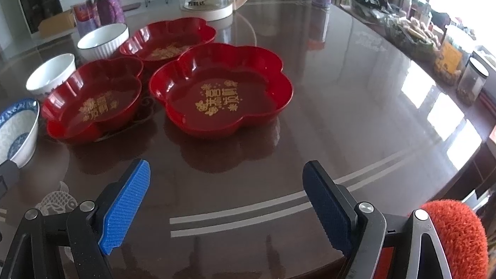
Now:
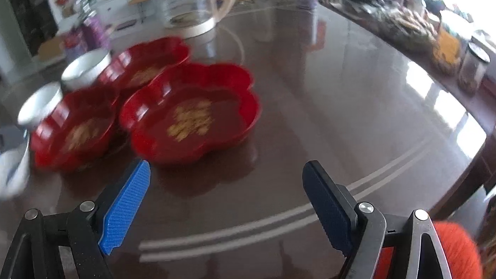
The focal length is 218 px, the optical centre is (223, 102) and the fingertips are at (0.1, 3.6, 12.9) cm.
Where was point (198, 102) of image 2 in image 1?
[225, 82]
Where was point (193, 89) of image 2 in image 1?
[219, 68]
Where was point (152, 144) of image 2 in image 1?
[182, 117]
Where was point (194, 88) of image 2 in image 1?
[220, 68]
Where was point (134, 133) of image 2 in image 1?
[164, 104]
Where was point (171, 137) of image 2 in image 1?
[201, 111]
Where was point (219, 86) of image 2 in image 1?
[246, 68]
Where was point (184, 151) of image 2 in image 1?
[215, 126]
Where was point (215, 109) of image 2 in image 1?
[240, 89]
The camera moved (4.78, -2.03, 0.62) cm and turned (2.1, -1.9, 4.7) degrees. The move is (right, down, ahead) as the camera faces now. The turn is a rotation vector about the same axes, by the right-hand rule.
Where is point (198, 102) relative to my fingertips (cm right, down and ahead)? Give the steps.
Match in image 1: (225, 82)
Lens distortion: small
With the camera's turn undone = (225, 82) rotated by (-2.1, 1.9, -4.7) degrees = (231, 90)
Disparity in x = 231 - 198 = 33 px
Pixels from centre = 231 - 223 = 8 px
Depth = (focal length * move right - pixels from centre * move ahead) / disparity = (218 * 4.78 - 8 * 0.62) / 33 = (1042.04 - 4.96) / 33 = 1037.08 / 33 = 31.4 cm
Right of the camera = (x - centre x) * depth / focal length = (198 - 223) * 31.4 / 218 = -3.6 cm
Down from the camera = (y - centre y) * depth / focal length = (102 - 102) * 31.4 / 218 = 0.0 cm
Offset = (right, down, depth) - fingertips = (-3.6, 0.0, 31.4) - (0.1, 3.6, 12.9) = (-3.7, -3.6, 18.5) cm
If I closed now, would that point be between the fingertips? no
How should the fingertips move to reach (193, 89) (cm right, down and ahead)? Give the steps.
Match in image 1: (219, 68)
Lens distortion: small
With the camera's turn undone = (219, 68) rotated by (-2.1, 1.9, -4.7) degrees = (224, 76)
Disparity in x = 224 - 193 = 31 px
Pixels from centre = 224 - 223 = 1 px
Depth = (focal length * move right - pixels from centre * move ahead) / disparity = (218 * 4.78 - 1 * 0.62) / 31 = (1042.04 - 0.62) / 31 = 1041.42 / 31 = 33.6 cm
Right of the camera = (x - centre x) * depth / focal length = (193 - 223) * 33.6 / 218 = -4.6 cm
Down from the camera = (y - centre y) * depth / focal length = (89 - 102) * 33.6 / 218 = -2.0 cm
Offset = (right, down, depth) - fingertips = (-4.6, -2.0, 33.6) - (0.1, 3.6, 12.9) = (-4.7, -5.6, 20.7) cm
If I closed now, would that point be between the fingertips? no
